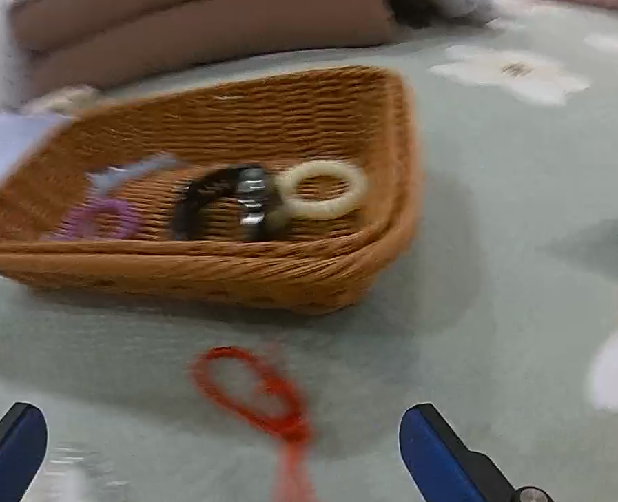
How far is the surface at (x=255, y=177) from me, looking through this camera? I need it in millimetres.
I'd estimate 216 millimetres.

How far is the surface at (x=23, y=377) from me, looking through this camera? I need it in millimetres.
I'd estimate 209 millimetres.

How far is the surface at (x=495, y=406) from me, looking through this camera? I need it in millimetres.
I'd estimate 169 millimetres.

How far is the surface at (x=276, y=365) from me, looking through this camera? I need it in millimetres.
I'd estimate 201 millimetres.

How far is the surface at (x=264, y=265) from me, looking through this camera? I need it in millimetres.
I'd estimate 162 millimetres.

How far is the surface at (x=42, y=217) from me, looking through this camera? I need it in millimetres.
I'd estimate 286 millimetres.

